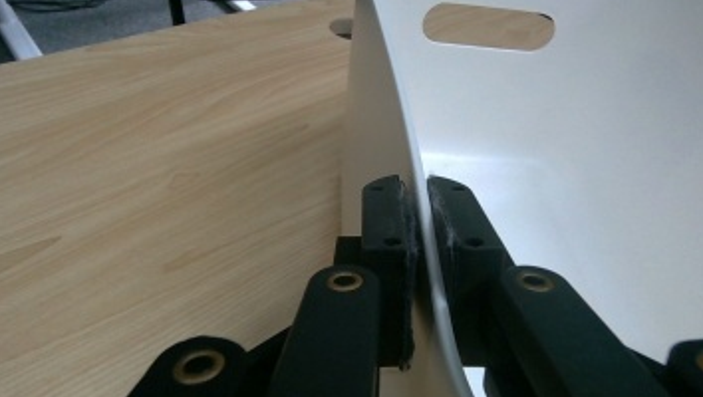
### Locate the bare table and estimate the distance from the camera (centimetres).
x=132, y=179, 27.9 centimeters

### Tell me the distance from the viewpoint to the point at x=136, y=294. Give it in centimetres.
22.6 centimeters.

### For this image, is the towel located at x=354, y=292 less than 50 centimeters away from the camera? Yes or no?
Towel not found.

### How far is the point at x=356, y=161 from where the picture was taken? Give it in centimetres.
20.3 centimeters.

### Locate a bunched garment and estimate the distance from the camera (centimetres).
Not visible.

